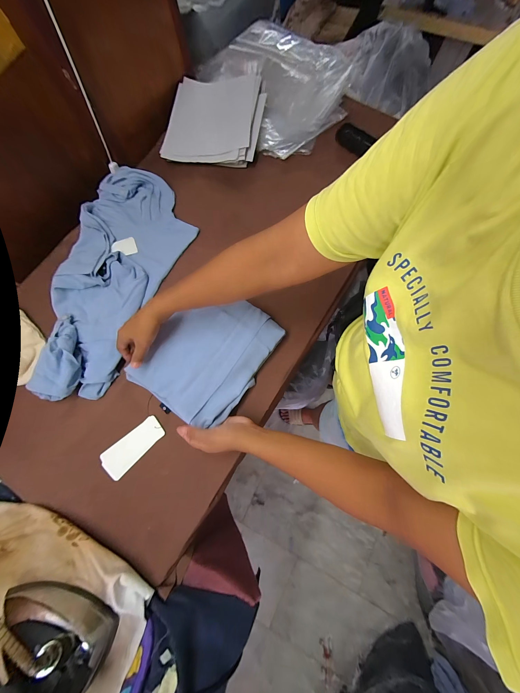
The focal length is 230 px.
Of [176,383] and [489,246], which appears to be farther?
[176,383]

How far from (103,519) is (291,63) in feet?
3.60

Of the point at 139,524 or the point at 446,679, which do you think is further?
the point at 446,679

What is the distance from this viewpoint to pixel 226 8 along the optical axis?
638 mm

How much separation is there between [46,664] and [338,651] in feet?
5.05

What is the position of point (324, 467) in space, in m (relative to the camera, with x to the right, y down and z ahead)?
(0.092, 0.174, 0.330)

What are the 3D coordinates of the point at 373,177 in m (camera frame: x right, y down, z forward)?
(0.095, -0.141, 0.192)

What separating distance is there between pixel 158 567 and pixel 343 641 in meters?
1.44

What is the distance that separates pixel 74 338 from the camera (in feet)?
1.48

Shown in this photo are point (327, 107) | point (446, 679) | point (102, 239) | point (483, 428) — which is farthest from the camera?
point (446, 679)

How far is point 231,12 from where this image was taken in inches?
25.58

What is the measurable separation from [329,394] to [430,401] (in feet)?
3.46

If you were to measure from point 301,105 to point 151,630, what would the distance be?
116.0 centimetres

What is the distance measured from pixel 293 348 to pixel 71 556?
0.54 meters

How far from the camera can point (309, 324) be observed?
0.50 m

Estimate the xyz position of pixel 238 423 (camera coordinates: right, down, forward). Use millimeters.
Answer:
(-36, 131, 393)

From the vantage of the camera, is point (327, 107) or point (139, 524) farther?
point (327, 107)

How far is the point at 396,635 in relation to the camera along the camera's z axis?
1.11 m

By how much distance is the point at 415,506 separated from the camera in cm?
23.9

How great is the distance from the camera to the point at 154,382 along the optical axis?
17.62 inches

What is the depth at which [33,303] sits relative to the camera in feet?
1.72

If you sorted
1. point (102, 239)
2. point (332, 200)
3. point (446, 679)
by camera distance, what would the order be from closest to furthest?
point (332, 200) < point (102, 239) < point (446, 679)

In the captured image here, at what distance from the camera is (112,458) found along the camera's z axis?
1.443 feet
